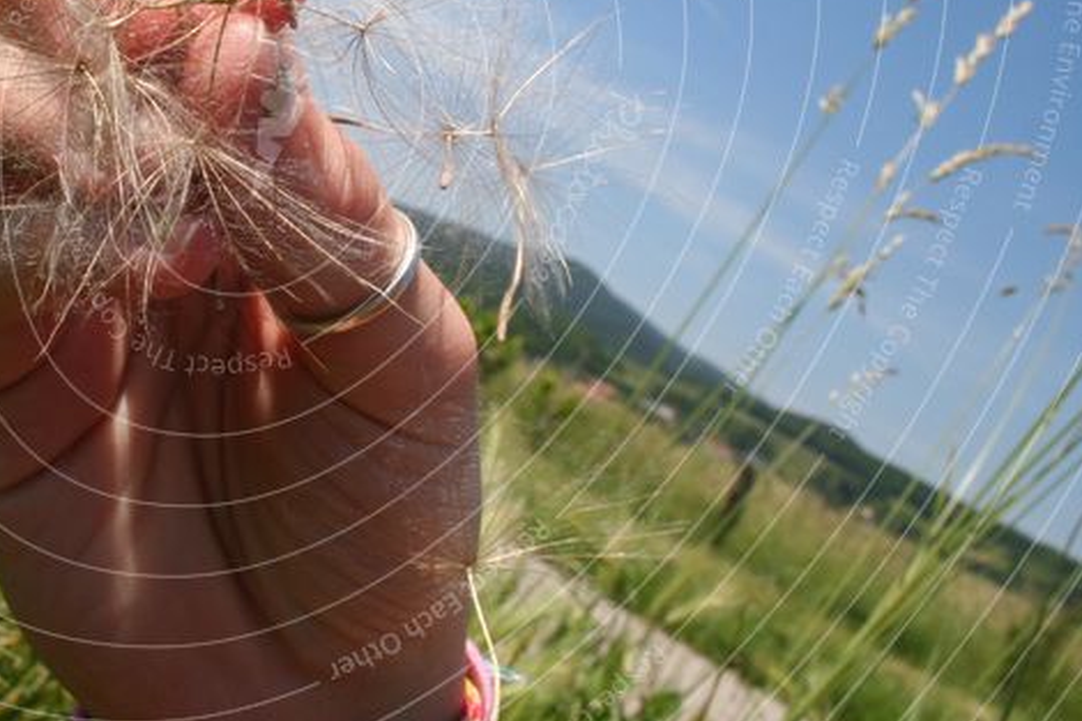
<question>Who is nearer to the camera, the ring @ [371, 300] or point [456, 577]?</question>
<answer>The ring @ [371, 300].</answer>
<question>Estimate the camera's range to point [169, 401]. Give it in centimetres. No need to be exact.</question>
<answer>27 centimetres.</answer>
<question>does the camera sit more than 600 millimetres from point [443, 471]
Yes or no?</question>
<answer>No.</answer>
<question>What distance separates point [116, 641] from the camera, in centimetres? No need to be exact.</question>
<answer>27 centimetres.</answer>
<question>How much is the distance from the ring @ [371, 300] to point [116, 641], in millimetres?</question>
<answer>79 millimetres.</answer>
